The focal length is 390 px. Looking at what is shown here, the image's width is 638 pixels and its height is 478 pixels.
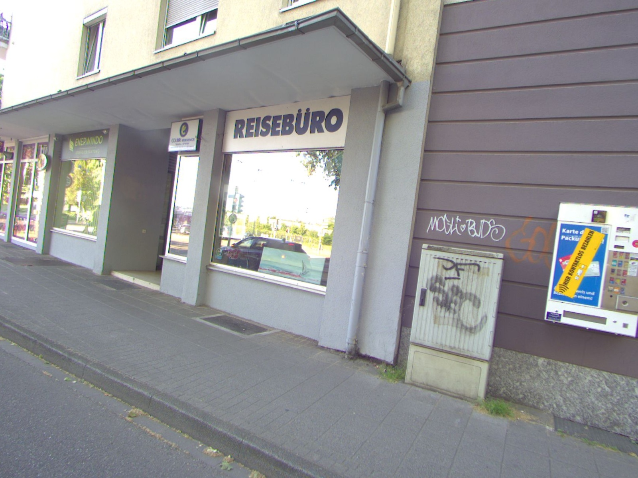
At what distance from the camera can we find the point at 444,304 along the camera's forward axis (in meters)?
3.81

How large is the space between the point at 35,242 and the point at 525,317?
12.7 metres

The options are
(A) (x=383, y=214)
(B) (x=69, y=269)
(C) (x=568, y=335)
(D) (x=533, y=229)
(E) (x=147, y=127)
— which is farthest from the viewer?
(B) (x=69, y=269)

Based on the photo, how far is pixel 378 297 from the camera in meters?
4.47

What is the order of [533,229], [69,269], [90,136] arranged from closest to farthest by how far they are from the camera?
[533,229] < [69,269] < [90,136]

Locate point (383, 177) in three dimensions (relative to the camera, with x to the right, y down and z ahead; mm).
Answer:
(748, -682, 4551)

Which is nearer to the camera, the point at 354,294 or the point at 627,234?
the point at 627,234

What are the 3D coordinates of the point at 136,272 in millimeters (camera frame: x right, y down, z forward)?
(-4140, 738, 8998)

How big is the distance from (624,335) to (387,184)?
256 cm

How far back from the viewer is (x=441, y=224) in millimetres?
4212

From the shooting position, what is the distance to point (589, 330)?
3.36 meters

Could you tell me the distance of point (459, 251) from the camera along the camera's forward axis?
3768 mm

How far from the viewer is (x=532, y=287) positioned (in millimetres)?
3755

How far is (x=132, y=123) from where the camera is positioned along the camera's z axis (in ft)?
27.1

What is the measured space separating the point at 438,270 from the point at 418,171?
1092 mm

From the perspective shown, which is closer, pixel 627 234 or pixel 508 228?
pixel 627 234

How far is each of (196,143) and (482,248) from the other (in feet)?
16.2

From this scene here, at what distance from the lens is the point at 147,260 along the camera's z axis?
9.30 m

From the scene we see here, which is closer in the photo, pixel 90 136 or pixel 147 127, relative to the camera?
pixel 147 127

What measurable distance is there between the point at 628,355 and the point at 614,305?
0.52m

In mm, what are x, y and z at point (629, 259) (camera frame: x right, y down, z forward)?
(2531, 158, 3172)

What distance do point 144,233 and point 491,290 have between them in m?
7.95

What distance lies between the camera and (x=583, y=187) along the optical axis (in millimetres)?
3617
